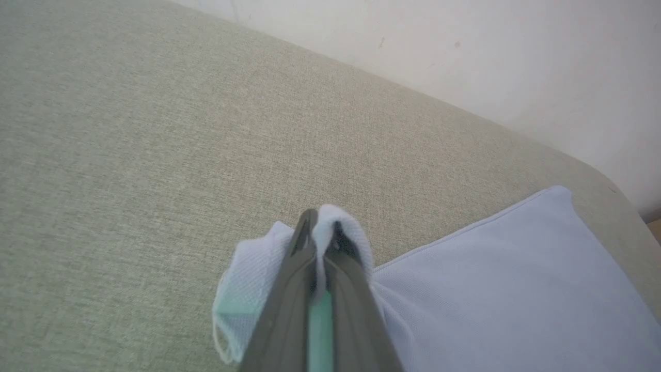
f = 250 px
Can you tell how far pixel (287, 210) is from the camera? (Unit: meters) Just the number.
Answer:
0.173
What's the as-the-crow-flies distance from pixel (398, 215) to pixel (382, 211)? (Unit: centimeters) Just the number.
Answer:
1.4
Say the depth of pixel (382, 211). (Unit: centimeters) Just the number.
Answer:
19.9
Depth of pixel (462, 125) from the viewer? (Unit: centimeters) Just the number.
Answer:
34.4
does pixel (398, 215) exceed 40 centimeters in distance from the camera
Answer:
No.
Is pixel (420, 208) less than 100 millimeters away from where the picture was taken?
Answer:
No.
